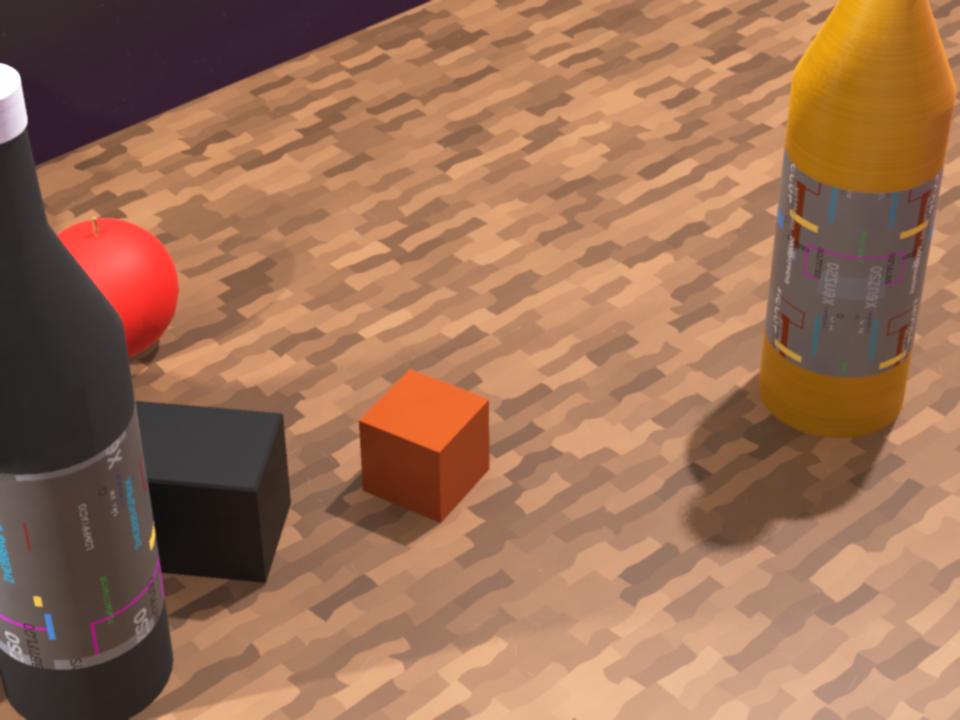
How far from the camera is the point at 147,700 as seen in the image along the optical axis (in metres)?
0.84

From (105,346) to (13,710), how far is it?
0.20m

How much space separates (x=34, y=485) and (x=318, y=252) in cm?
39.6

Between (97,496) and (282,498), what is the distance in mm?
174

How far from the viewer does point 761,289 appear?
1.09m

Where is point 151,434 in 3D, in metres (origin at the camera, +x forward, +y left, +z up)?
(0.899, 0.153, -0.035)

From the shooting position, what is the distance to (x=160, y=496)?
87.9cm

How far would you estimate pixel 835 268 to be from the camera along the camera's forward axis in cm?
92.4

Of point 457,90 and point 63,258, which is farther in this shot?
point 457,90

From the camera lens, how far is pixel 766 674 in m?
0.86

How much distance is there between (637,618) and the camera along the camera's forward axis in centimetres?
88.8

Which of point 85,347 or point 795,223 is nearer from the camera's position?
point 85,347

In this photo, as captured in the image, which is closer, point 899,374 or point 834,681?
point 834,681

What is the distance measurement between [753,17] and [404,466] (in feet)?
1.80

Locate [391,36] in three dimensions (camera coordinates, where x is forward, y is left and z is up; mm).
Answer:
(1318, 61, 222)

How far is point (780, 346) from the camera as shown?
0.97m

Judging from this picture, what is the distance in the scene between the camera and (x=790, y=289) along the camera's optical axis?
37.37 inches

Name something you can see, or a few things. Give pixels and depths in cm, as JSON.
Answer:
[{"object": "cube", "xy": [424, 445], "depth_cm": 91.4}]
